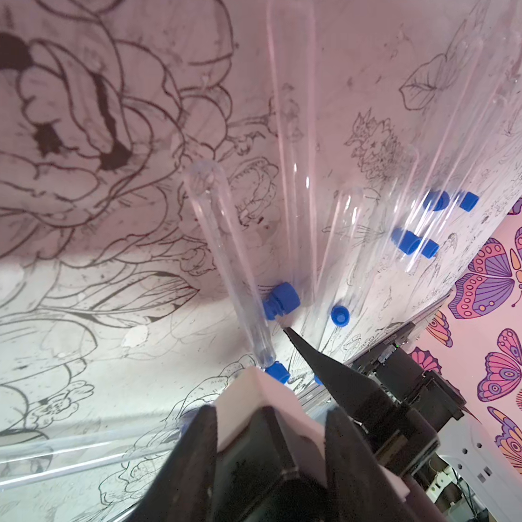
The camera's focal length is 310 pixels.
(1) You're trying to reach the test tube @ (208, 189). Move left or right?
A) right
B) left
Solution: B
(2) How far ahead, along the approach direction, is the test tube @ (208, 189) from the gripper fingers?
A) 0.022 meters
B) 0.043 meters
Solution: B
